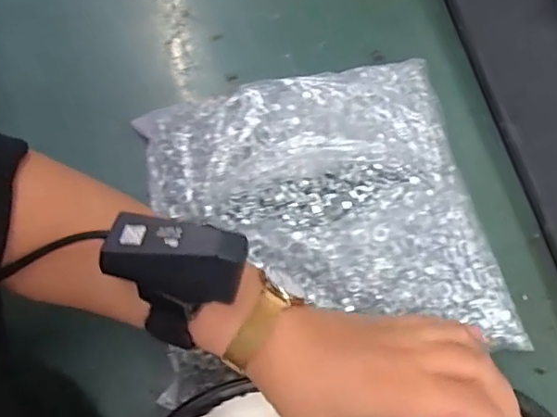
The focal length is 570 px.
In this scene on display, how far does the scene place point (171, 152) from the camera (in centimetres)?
46.4

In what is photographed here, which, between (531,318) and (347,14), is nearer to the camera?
(531,318)

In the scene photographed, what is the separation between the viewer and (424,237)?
41.6 cm

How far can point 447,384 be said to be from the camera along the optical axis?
0.30 m

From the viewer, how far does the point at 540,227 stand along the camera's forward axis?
0.45 m

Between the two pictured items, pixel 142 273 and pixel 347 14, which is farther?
pixel 347 14

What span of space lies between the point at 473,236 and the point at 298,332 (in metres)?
0.19

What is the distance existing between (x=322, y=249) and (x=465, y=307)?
109 mm

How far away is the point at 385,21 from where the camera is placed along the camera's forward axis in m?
0.53

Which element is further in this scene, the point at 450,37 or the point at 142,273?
the point at 450,37

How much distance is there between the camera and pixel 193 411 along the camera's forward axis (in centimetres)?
34.2

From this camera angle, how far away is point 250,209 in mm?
437

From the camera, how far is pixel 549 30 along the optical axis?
1.692ft

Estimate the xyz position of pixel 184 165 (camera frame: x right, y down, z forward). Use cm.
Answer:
(-7.5, -3.5, 45.4)

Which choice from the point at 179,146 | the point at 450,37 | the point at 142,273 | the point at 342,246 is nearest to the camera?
the point at 142,273

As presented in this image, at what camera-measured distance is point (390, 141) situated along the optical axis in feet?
1.48

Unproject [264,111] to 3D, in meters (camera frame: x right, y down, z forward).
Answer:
(-0.011, -0.079, 0.464)

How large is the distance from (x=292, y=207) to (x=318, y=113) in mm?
82

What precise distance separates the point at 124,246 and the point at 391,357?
0.15m

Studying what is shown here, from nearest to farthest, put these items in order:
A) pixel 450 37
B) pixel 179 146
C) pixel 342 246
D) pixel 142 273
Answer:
pixel 142 273 → pixel 342 246 → pixel 179 146 → pixel 450 37

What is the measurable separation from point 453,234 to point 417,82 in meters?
0.14

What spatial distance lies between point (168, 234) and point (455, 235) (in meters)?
0.23

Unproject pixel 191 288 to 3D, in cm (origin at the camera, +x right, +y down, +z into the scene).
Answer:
(-4.3, 3.9, 27.7)
